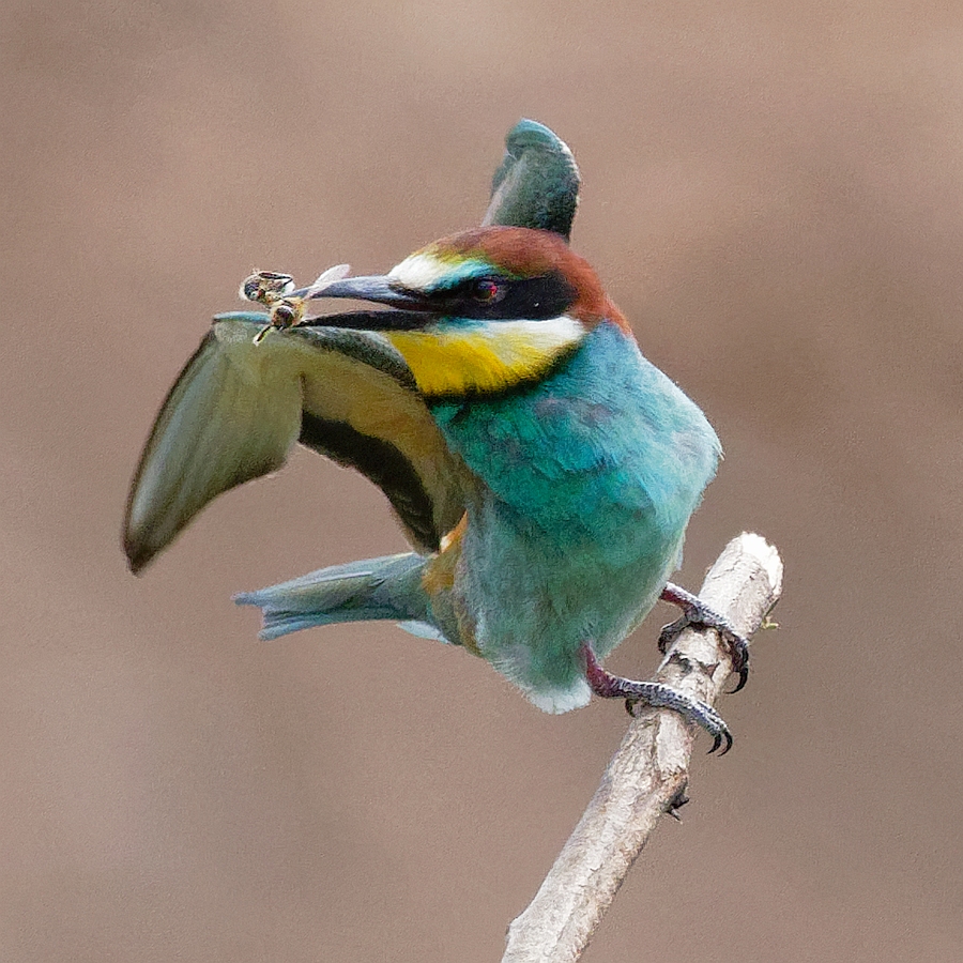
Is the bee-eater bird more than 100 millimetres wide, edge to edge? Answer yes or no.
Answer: yes
